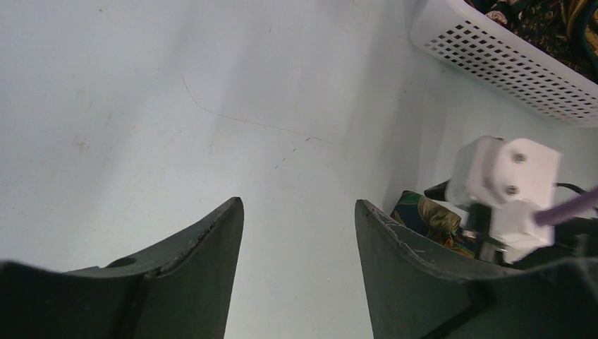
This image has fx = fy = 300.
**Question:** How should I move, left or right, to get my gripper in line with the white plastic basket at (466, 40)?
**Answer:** right

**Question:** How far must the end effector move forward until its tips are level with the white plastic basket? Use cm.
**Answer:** roughly 23.1 centimetres

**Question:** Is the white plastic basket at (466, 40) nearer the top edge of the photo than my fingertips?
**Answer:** yes

